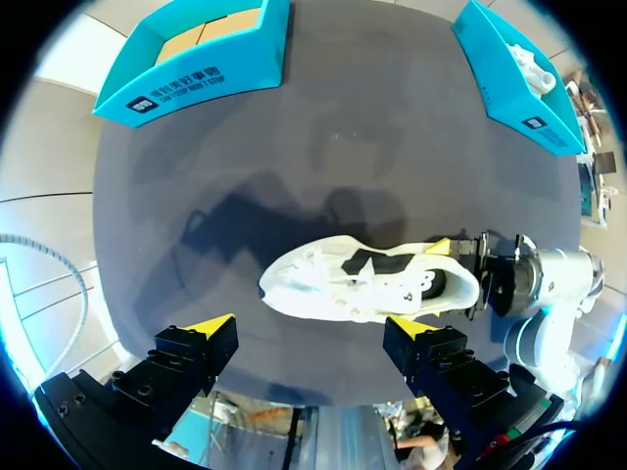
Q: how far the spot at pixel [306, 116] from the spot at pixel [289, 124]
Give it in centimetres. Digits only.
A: 2.9
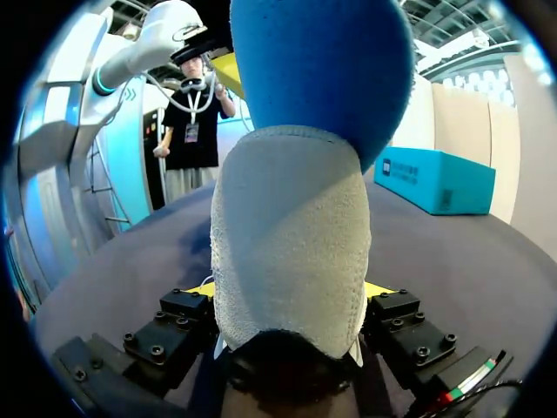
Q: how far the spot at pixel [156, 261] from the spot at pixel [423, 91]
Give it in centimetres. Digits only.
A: 237.7
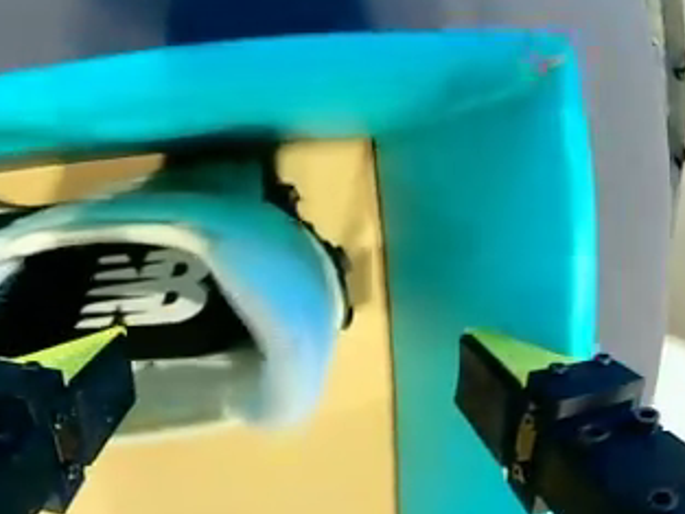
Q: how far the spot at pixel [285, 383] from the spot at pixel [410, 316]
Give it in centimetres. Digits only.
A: 10.8
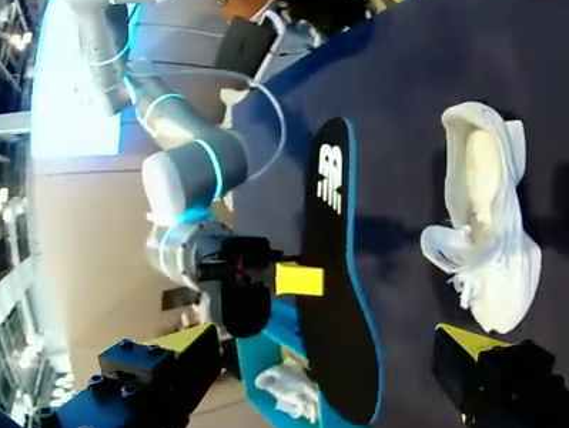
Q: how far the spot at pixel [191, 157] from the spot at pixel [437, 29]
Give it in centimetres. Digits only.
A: 43.9
